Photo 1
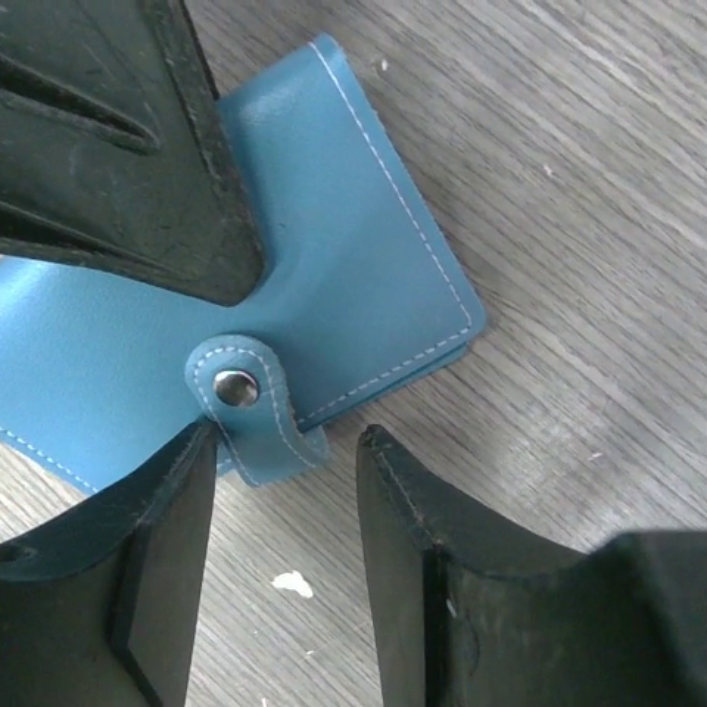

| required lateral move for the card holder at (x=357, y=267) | right |
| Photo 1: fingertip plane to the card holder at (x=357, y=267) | 1cm |
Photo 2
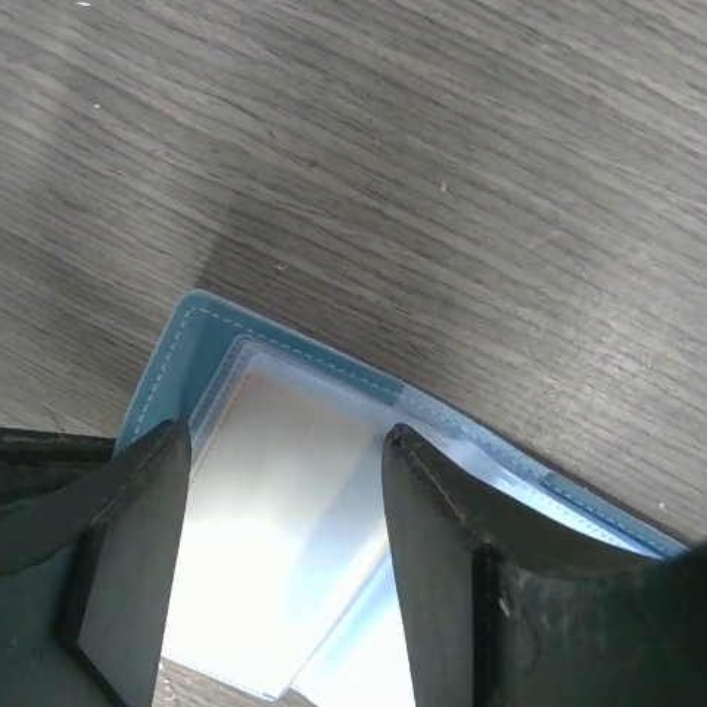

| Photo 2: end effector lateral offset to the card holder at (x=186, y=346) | left: 2cm |
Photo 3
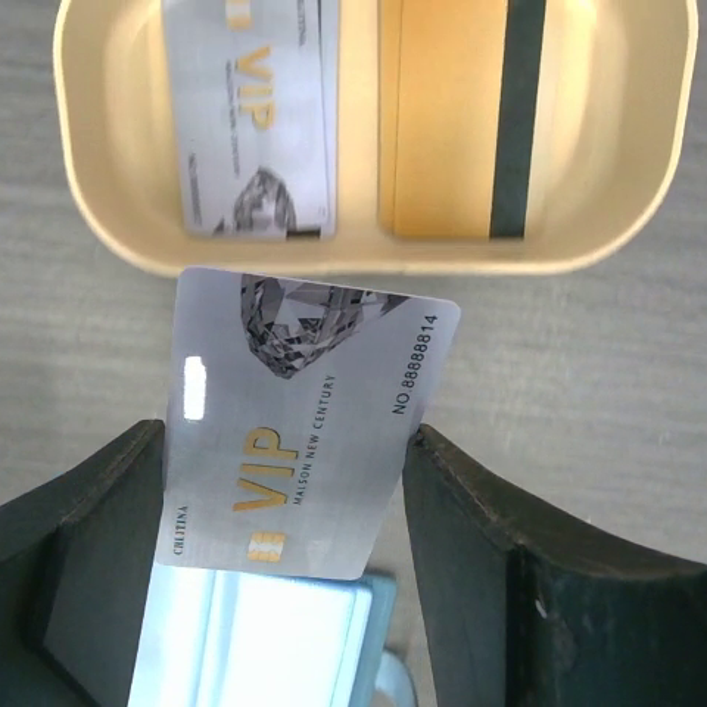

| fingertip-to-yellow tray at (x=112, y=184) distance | 13cm |
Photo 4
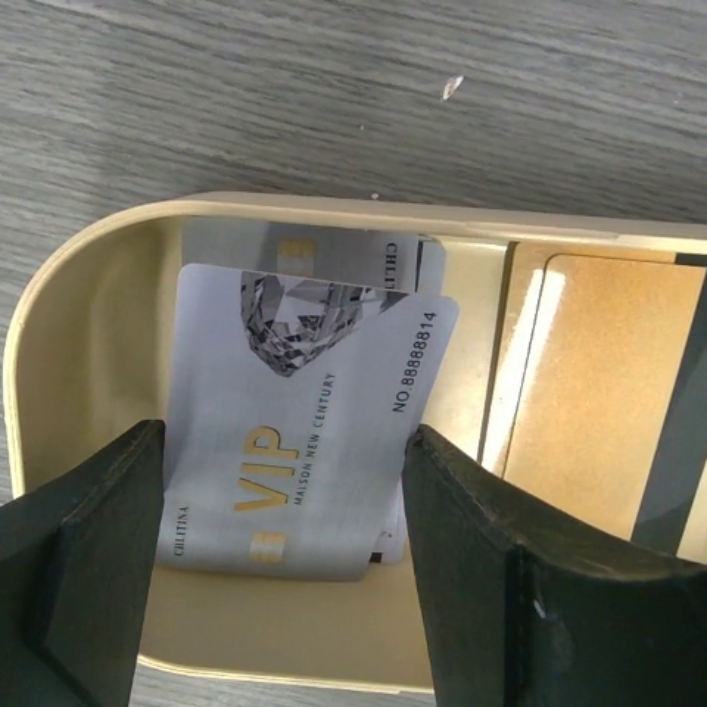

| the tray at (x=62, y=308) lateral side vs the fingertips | left |
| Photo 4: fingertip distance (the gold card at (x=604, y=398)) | 8cm |
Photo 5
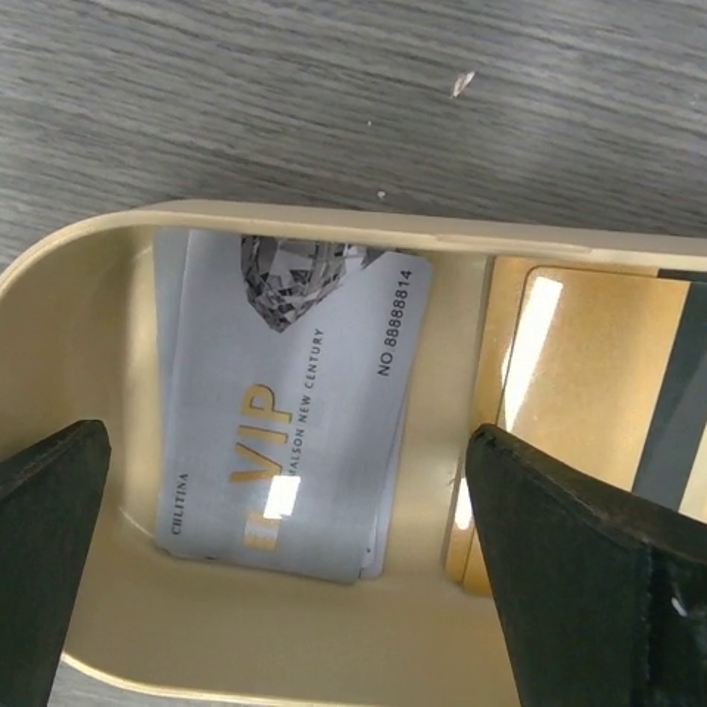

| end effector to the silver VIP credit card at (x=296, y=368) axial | 1cm |
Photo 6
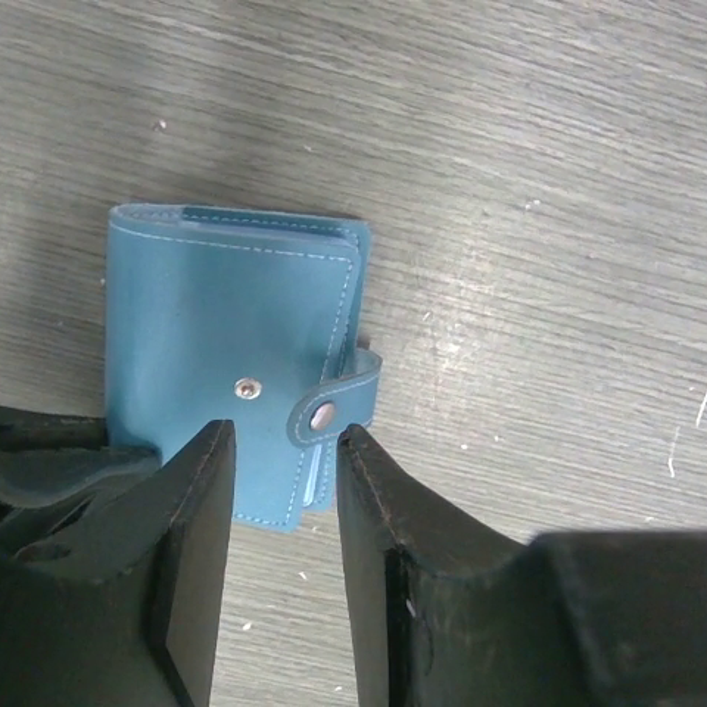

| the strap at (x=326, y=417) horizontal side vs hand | right |
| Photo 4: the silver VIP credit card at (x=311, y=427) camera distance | 14cm |
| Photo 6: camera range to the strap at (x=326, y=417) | 19cm |
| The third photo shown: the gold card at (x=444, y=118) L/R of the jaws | right |
